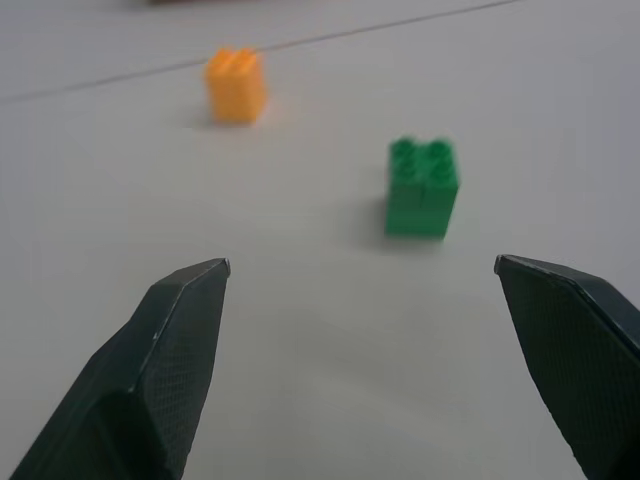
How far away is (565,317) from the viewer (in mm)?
72

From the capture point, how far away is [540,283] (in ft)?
0.264

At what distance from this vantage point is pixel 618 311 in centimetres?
6.5

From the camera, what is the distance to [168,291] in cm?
7.1

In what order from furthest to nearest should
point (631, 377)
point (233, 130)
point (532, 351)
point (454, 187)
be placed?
point (233, 130)
point (454, 187)
point (532, 351)
point (631, 377)

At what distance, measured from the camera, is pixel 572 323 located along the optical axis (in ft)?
0.231

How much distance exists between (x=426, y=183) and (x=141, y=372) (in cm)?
13.2

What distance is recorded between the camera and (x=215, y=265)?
90 mm

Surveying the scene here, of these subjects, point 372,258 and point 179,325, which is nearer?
point 179,325

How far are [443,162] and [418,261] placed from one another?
0.143 ft

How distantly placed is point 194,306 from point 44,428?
29 millimetres

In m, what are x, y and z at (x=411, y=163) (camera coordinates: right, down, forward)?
(0.039, -0.033, 0.168)

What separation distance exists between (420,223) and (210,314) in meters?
0.112

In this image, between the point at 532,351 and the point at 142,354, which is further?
the point at 532,351

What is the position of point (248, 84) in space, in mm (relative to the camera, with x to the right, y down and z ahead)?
(-44, -96, 240)

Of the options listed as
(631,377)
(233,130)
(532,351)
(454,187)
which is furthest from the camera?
(233,130)

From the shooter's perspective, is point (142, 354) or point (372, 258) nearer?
point (142, 354)

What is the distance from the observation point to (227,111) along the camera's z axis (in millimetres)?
249

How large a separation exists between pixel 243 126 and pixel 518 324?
0.650 ft

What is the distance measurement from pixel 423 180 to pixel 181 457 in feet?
0.429

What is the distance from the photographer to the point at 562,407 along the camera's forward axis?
0.072m

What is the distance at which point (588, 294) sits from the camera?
0.225 ft

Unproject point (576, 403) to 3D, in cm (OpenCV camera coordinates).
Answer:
(4.6, 2.9, 6.9)
